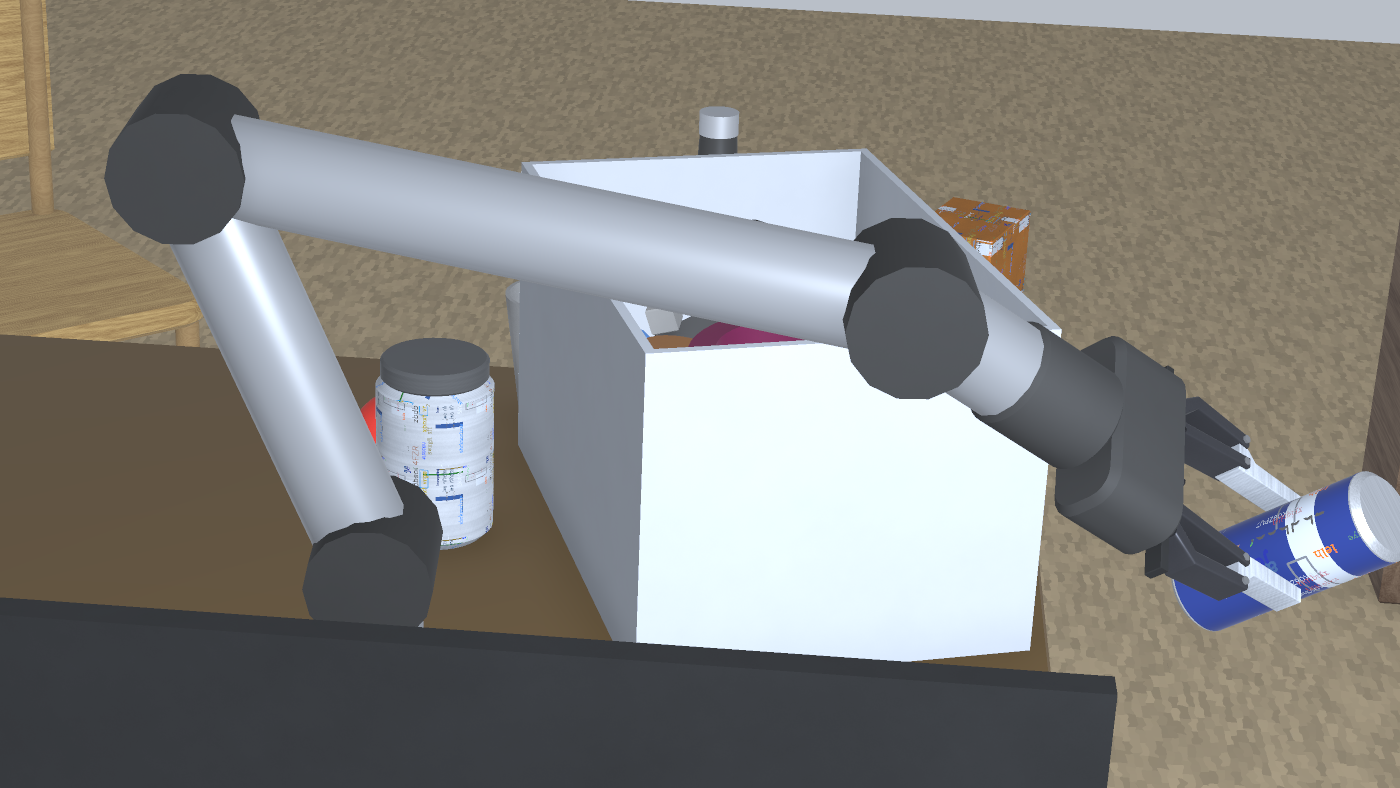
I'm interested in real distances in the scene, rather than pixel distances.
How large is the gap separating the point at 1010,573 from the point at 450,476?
0.382m

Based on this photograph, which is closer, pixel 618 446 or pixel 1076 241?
pixel 618 446

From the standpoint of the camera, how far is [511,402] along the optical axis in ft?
6.465

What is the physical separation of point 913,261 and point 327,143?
0.310m

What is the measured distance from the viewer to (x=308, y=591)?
4.556 ft

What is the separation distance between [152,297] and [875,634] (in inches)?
62.14

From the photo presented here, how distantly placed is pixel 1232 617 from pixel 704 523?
31.6 cm

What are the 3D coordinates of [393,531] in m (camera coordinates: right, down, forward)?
(-0.168, 0.075, 1.385)

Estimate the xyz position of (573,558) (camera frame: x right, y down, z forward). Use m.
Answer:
(-0.086, 0.112, 1.718)

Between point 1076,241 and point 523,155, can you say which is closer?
point 1076,241

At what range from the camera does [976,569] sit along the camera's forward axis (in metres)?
1.588

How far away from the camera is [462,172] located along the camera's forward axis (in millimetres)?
1300

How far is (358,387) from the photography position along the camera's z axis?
1.987 meters

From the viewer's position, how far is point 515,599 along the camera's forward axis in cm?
166.0

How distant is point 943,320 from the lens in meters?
1.254

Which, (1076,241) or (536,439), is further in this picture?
(1076,241)

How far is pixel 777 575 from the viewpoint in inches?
61.14

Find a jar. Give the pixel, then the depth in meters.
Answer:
[440, 429], 1.684 meters
